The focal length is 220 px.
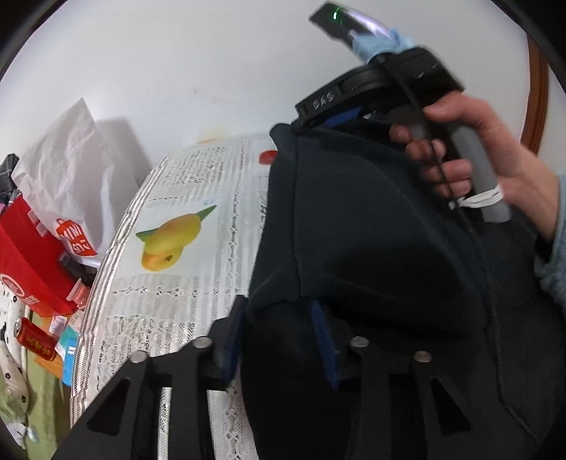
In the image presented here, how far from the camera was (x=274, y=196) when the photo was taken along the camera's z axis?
0.17 m

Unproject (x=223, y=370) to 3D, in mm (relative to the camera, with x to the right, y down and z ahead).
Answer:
(-21, 46, 68)

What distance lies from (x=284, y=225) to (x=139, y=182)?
14.80 inches

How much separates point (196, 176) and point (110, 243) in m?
0.13

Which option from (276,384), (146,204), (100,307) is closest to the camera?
(276,384)

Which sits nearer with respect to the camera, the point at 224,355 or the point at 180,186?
the point at 224,355

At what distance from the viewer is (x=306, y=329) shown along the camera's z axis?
11.1cm

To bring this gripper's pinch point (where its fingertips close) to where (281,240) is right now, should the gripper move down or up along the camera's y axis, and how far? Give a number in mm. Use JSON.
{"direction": "up", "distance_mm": 37}

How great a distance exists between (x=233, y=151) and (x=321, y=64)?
7.94 inches

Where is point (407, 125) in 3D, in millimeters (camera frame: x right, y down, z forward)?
(109, -102, 143)

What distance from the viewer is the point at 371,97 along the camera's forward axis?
123 millimetres

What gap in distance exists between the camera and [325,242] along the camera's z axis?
0.14 m

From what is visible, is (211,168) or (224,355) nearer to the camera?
(224,355)

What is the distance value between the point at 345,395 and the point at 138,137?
1.477 ft

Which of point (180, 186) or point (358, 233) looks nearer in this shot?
point (358, 233)

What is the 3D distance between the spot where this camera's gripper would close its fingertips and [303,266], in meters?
0.03

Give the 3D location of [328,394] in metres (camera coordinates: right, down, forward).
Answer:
(0.025, 0.076, 0.090)

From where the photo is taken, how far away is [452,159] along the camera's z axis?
0.13m

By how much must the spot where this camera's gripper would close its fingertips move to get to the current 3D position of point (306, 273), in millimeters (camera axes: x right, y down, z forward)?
(16, -17, 0)

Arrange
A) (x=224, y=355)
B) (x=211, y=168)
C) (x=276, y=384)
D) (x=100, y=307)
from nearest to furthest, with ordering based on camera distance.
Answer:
(x=224, y=355) < (x=276, y=384) < (x=100, y=307) < (x=211, y=168)

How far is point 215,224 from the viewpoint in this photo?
187mm

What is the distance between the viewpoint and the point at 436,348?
0.329 feet

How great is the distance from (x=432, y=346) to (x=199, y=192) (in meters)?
0.25

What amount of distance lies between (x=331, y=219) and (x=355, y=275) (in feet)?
0.15

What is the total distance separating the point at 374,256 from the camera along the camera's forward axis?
134 millimetres

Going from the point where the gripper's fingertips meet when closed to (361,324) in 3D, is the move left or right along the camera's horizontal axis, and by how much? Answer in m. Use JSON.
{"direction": "right", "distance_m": 0.049}

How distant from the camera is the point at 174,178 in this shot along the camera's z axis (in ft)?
0.82
